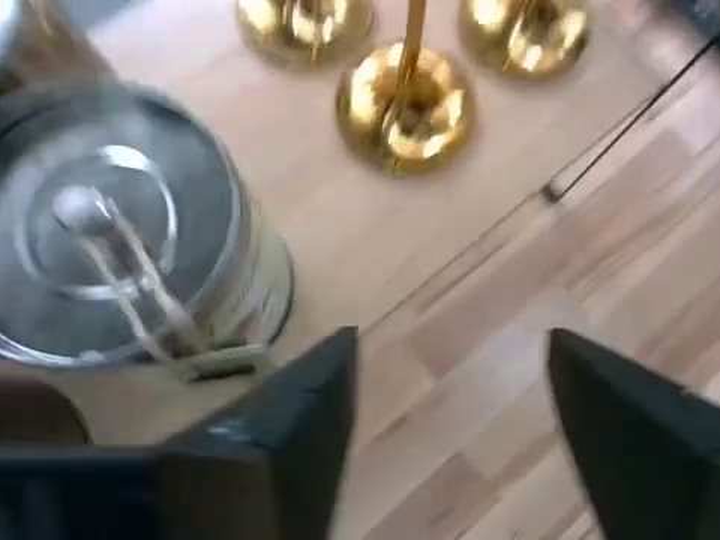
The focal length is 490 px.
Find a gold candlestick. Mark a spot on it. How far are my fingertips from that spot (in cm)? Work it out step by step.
Where the fingertips would meet: at (455, 360), depth ≈ 11.0 cm
Gold candlestick: at (404, 95), depth ≈ 22.5 cm
Forward = object depth - fingertip depth = 22.5 - 11.0 = 11.5 cm
Right of the fingertips ≈ -1.3 cm
Down from the fingertips ≈ -10.2 cm
Straight-line distance = √(forward² + right² + down²) = √(11.5² + (-1.3)² + (-10.2)²) = 15.4 cm
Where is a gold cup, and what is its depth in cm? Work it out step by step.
Location: (305, 32)
Edges: (242, 33), (368, 33)
Apparent span = 368 - 242 = 126 px
Real span ≈ 6.2 cm
Depth = focal length · real span / apparent span = 490 · 6.2 / 126 = 24.1 cm
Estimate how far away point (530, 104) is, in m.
0.243
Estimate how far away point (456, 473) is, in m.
0.351
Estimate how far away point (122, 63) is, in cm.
22.9
